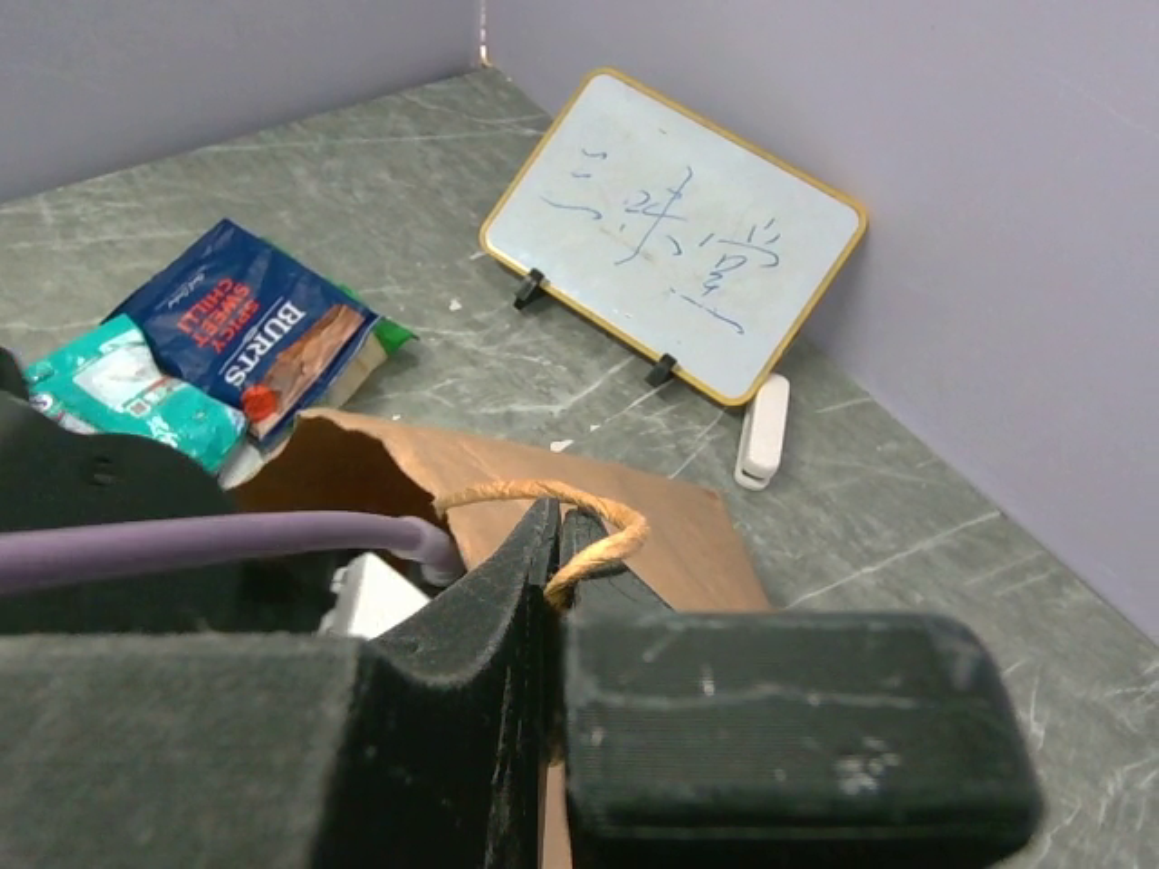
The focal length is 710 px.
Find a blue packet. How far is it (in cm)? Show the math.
Pixel: (239, 321)
Edge pixels: (196, 385), (292, 258)
Span in the image = sqrt((292 - 196)^2 + (385 - 258)^2) = 159 px
Actual span ≈ 12.8 cm
Distance from the camera = focal length * actual span / span in the image = 710 * 12.8 / 159 = 57.2 cm
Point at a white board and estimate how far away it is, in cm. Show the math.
Pixel: (670, 230)
Edge pixels: (540, 144), (805, 314)
Span in the image = sqrt((805 - 540)^2 + (314 - 144)^2) = 315 px
Actual span ≈ 29.5 cm
Distance from the camera = focal length * actual span / span in the image = 710 * 29.5 / 315 = 66.5 cm
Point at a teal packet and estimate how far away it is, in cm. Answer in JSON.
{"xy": [102, 384], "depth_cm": 51.2}
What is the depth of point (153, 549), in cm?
13.9
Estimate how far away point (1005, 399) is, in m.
0.587
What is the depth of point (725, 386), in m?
0.618
